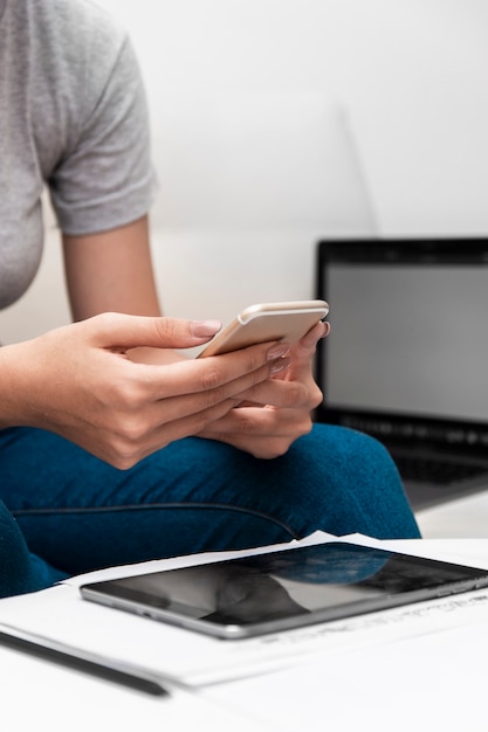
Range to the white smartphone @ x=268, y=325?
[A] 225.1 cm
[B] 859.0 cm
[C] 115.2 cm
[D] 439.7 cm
[C] 115.2 cm

